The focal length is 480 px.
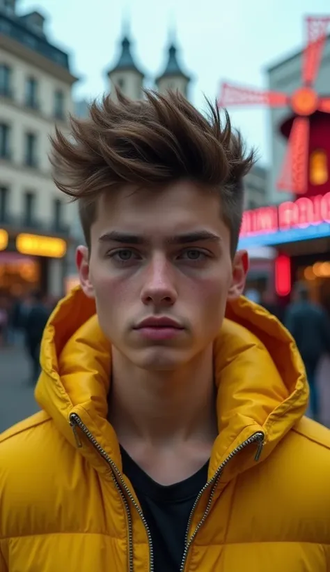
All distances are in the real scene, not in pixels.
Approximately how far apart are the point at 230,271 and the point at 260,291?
8974 mm

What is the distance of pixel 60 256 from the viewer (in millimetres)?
25016

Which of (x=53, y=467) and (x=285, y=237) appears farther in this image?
(x=285, y=237)

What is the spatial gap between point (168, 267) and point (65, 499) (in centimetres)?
68

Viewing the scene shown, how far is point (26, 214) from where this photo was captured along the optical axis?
24.2m

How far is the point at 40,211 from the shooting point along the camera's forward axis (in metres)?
24.9

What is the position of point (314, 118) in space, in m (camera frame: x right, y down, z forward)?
(4.39, -4.90, 14.05)

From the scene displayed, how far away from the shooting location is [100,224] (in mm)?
1339

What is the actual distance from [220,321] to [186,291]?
151mm

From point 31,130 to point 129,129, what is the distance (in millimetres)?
25824

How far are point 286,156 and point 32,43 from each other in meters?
17.5

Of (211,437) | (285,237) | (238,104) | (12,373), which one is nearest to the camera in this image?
(211,437)

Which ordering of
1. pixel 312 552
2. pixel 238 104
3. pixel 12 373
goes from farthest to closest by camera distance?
pixel 238 104 > pixel 12 373 > pixel 312 552

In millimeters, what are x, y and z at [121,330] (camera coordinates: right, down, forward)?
(-117, 121, 1289)

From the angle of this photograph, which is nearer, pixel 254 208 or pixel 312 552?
pixel 312 552

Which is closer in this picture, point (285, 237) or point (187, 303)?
point (187, 303)

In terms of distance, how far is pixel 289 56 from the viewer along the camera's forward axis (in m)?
17.5

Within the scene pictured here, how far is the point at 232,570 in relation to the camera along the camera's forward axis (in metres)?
1.20

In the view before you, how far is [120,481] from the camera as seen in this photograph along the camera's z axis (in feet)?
4.18

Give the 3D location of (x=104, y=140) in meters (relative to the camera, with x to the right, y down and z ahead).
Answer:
(-0.16, -0.39, 1.29)

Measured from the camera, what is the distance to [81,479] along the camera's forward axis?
4.32 ft

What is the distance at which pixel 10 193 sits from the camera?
23.6 metres

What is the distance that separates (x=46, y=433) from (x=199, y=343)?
0.53 metres
